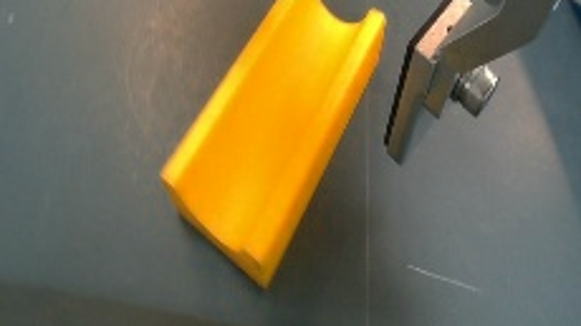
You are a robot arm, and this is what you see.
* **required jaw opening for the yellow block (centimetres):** 5.0
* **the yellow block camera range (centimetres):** 16.3
